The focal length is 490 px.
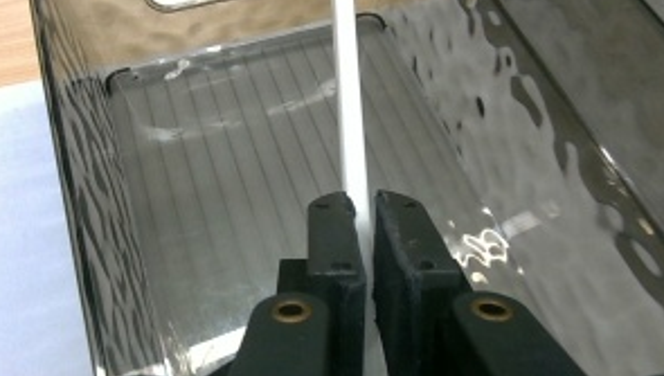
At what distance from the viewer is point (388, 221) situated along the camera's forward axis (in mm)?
91

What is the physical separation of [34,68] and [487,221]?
0.243 m

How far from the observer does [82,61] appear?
0.202 meters

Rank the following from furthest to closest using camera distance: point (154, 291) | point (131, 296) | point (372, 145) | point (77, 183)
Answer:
point (372, 145) → point (154, 291) → point (131, 296) → point (77, 183)

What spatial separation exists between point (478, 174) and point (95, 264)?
6.20 inches

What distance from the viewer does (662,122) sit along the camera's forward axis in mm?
185

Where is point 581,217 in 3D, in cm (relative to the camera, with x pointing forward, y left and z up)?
(16.4, -8.3, -1.0)

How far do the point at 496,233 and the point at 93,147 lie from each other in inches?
6.51

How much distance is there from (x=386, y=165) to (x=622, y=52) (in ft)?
0.341

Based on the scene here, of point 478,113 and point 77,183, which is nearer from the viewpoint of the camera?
point 77,183

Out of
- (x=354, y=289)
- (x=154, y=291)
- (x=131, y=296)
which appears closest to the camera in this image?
(x=354, y=289)

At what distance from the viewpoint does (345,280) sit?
74mm

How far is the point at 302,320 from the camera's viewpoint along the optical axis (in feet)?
0.219

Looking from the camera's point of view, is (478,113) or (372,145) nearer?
(478,113)

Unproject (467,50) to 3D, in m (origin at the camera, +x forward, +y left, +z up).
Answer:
(0.200, -0.055, 0.056)

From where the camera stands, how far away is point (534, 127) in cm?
17.4

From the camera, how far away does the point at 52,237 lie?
199 millimetres

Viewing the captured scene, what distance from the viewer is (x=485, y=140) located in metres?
0.206

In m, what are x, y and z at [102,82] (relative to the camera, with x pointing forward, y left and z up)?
(0.234, 0.111, 0.051)

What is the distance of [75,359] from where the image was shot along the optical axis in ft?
0.585

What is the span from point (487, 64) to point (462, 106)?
2.8 centimetres

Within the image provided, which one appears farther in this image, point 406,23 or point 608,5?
point 406,23

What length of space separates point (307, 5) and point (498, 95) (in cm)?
11.7
